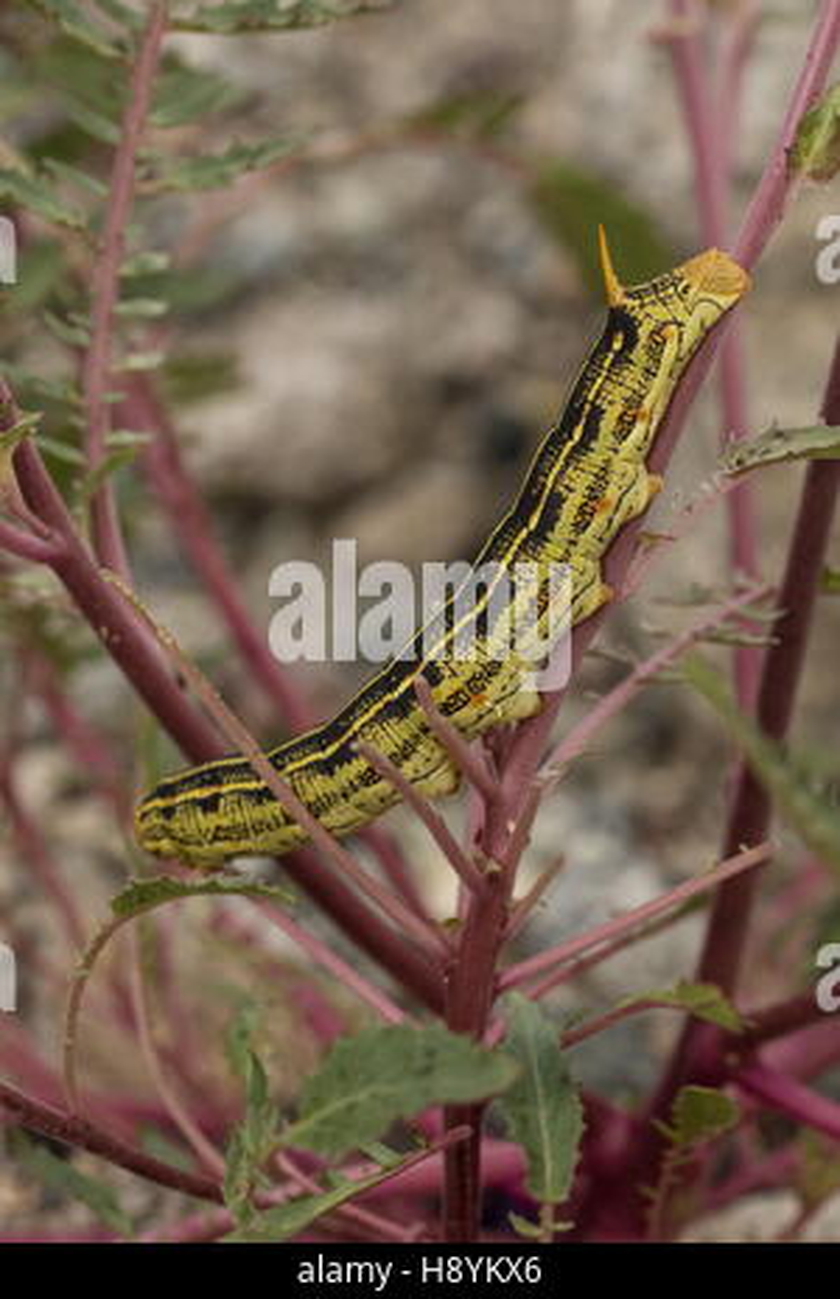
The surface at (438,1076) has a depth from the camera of 22 centimetres.
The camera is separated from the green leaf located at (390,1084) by 22 centimetres.
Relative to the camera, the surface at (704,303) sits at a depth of 25 centimetres.
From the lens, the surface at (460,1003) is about 26 centimetres away.
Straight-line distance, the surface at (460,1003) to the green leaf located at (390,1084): 4 centimetres.
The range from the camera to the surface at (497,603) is 27 centimetres.
